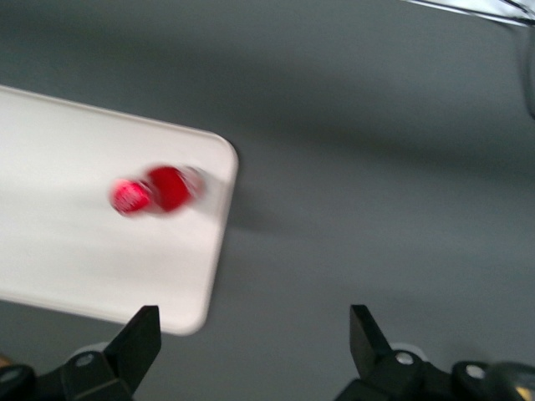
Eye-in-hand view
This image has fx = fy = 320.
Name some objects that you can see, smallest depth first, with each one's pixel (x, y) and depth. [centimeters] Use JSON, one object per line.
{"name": "red bottle", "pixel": [165, 188], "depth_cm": 29.9}
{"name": "white tray", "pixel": [63, 246], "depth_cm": 41.6}

